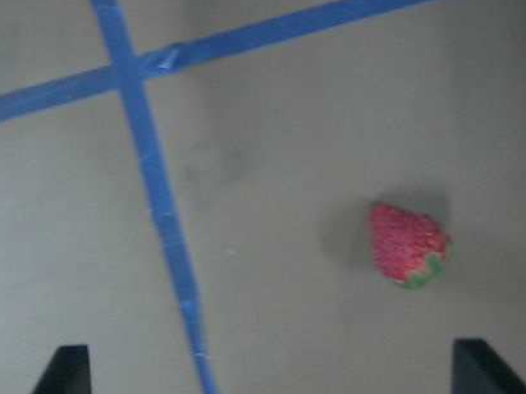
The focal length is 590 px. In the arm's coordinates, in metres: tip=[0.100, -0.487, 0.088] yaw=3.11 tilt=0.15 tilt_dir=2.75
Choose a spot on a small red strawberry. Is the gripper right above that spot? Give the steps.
Small red strawberry: at (412, 247)
Spot straight below the gripper: (222, 244)
Error right in the image ≈ 0.073 m
Error up in the image ≈ 0.002 m
Image right, in the arm's axes = (cos(yaw), sin(yaw)) = (cos(3.11), sin(3.11)) = (-1.000, 0.032)
Image up, in the arm's axes = (-sin(yaw), cos(yaw)) = (-0.032, -1.000)
Move = error right × image right + error up × image up = 0.073 × (-1.000, 0.032) + 0.002 × (-0.032, -1.000) = (-0.073, 0.000) m
Target = tip + move = (0.100, -0.487) + (-0.073, 0.000) = (0.027, -0.487) m
Distance to move = √((-0.073)² + 0.000²) = 0.073 m
Lined up (within 0.02 m)? 0.073 ≥ 0.02, so no
